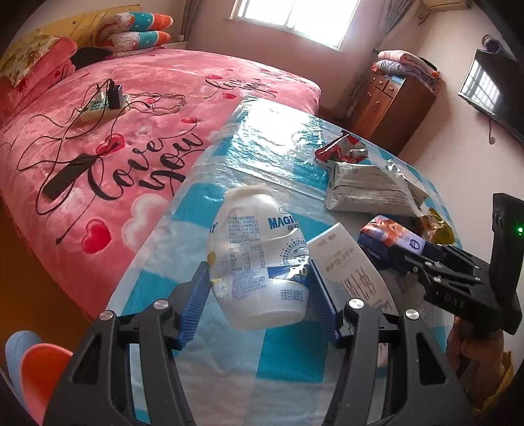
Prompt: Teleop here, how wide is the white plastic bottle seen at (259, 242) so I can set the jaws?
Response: 5.7 centimetres.

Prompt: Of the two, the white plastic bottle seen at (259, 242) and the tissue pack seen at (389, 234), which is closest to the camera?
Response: The white plastic bottle.

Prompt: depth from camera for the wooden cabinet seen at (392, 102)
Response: 107.5 centimetres.

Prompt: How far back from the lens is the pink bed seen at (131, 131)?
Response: 39.8 centimetres.

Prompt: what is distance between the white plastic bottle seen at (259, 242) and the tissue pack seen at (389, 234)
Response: 15.5 centimetres.

